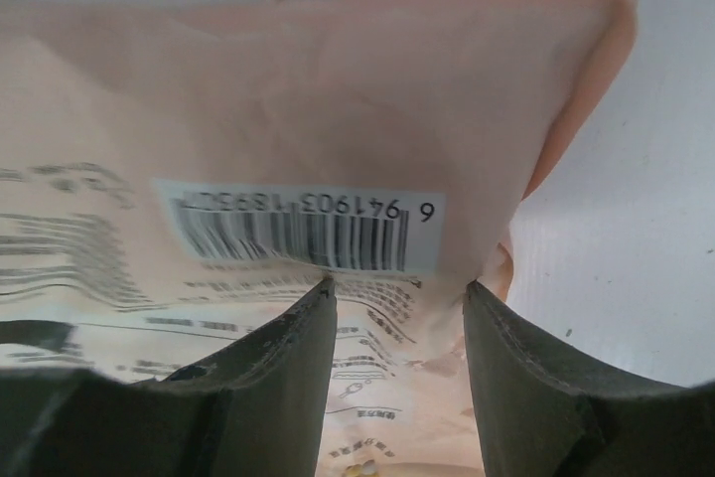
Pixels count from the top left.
To get to the bag seen at (241, 151) in this view, which way must the barcode slide, left or right?

left

From the barcode, which vertical direction in the image leads to the bag seen at (241, 151)? Say up or down.

up

